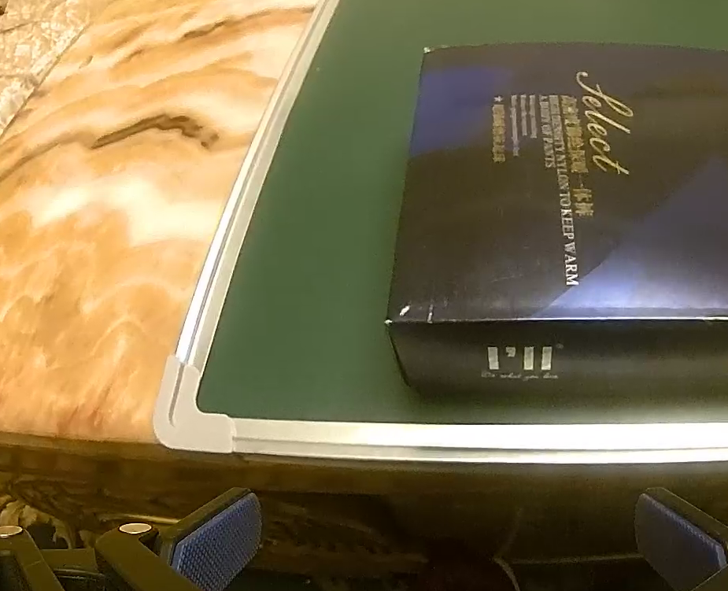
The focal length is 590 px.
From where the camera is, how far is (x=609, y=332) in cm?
17.4

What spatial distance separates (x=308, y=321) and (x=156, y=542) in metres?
0.175

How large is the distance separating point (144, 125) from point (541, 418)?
375mm

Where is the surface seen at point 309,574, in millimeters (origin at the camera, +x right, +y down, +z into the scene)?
(-70, 315, 620)

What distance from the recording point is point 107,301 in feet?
1.077

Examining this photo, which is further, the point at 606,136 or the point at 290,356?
the point at 290,356

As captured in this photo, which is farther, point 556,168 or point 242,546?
point 556,168

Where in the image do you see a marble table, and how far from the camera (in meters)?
(77,177), 0.418 meters

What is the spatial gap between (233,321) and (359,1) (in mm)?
311

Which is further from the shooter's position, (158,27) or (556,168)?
(158,27)

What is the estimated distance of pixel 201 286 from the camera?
295 mm

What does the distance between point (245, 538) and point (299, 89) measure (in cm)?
32.3

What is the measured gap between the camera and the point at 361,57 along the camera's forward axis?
39.1 centimetres

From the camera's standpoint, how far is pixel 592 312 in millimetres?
172

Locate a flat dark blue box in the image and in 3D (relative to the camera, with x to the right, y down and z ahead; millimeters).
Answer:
[691,215], at (114, -31, 184)

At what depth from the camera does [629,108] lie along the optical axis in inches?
8.73

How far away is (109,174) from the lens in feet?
1.331

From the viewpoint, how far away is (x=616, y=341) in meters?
0.178

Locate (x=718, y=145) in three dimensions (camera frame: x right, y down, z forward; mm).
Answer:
(139, -64, 201)
